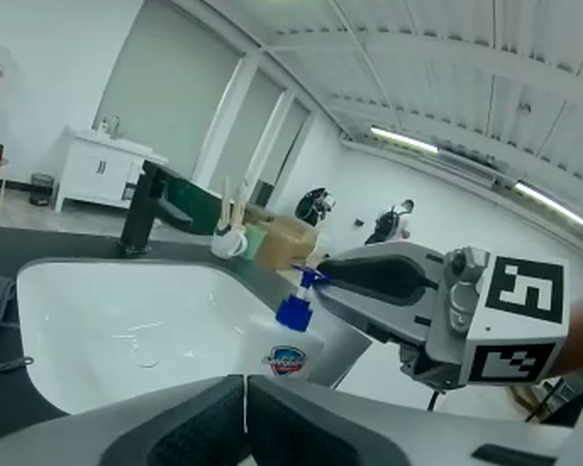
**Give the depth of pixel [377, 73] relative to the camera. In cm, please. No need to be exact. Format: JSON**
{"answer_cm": 284}

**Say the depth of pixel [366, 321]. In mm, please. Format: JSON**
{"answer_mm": 197}

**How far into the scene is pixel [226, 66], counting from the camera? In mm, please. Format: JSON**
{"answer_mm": 3176}

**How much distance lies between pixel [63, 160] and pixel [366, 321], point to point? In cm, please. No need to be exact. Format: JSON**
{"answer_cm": 316}

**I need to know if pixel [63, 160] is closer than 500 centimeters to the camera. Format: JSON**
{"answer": true}

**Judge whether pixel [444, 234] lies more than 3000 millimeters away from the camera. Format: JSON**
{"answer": true}

